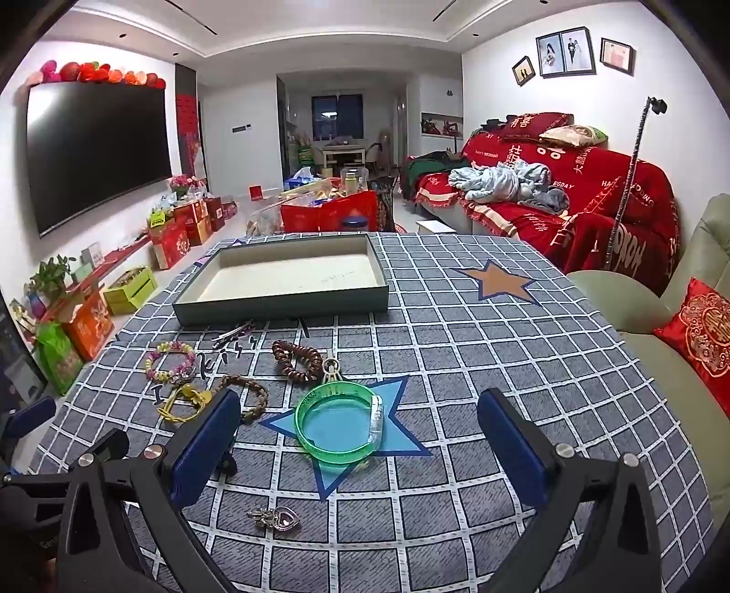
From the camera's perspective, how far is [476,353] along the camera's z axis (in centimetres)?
28.3

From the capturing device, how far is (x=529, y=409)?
0.214 metres

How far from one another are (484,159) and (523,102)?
778 mm

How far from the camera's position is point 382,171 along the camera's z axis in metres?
5.253

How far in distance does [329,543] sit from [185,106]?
4237 millimetres

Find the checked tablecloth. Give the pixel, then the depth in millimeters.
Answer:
(456, 365), 271 millimeters

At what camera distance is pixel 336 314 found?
352 mm

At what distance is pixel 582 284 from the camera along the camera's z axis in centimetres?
51.8

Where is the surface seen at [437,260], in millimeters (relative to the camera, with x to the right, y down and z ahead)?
(144, -93, 487)

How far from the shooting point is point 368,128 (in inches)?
200.20

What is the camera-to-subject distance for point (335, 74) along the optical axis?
12.405ft

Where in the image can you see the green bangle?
[338, 424]

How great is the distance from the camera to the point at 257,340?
0.312 metres

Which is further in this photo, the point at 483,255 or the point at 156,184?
the point at 156,184

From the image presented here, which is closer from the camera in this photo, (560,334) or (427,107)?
(560,334)

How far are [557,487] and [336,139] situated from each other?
6.377m

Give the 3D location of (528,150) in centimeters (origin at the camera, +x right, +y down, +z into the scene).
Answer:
(131.7, -124.0, 160.0)

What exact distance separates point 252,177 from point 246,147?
585 millimetres

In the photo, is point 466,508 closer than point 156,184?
Yes
